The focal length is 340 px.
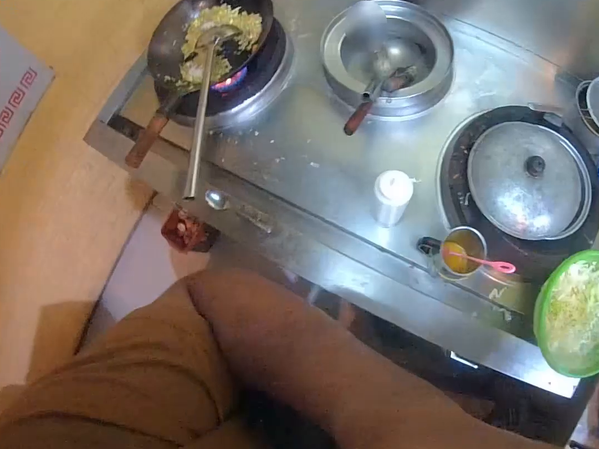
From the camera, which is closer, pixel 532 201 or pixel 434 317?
pixel 532 201

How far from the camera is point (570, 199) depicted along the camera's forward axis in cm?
48.1

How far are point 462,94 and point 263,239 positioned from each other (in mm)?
553

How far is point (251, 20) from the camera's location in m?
0.766

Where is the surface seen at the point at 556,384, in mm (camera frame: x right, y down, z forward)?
(499, 332, 480)

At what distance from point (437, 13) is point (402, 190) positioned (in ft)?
1.893

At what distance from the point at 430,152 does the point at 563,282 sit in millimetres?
388

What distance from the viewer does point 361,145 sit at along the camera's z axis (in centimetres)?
71.7

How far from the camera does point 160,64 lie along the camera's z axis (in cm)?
77.8

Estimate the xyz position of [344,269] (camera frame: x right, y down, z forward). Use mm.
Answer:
(84, 86, 635)

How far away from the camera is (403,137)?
70.4 cm

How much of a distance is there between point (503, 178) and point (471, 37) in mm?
428

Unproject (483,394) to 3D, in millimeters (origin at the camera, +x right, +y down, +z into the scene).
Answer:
(497, 486, 762)

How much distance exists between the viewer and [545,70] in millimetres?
625

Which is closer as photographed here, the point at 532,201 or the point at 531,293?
the point at 532,201

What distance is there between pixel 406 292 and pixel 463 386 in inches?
17.50

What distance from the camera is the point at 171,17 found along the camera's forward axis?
762 millimetres

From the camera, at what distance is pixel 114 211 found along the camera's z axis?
51.24 inches

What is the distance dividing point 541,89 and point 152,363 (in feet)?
2.990

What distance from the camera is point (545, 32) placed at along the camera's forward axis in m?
0.625
